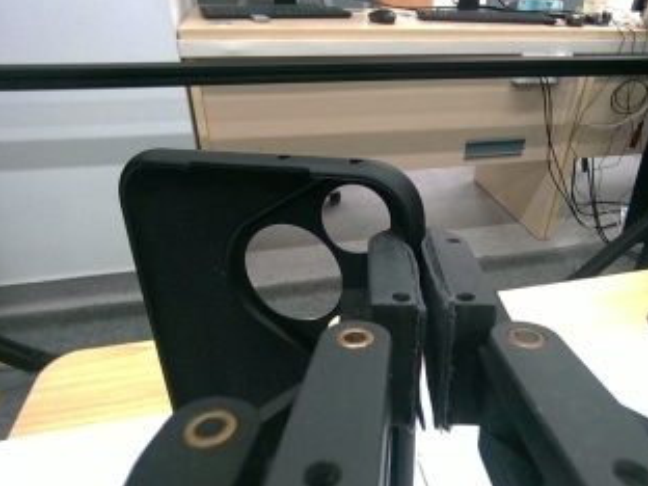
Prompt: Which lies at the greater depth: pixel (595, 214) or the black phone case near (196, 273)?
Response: The more distant is pixel (595, 214).

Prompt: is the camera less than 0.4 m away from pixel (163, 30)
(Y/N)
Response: N.

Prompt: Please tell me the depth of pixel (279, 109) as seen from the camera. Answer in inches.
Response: Depth: 49.7 in.

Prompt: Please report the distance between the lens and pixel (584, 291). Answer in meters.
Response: Maybe 0.437 m.

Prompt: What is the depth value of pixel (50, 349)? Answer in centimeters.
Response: Looks like 125.5 cm.

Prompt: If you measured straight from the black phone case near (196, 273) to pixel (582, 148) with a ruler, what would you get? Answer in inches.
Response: About 65.8 in, straight-line.

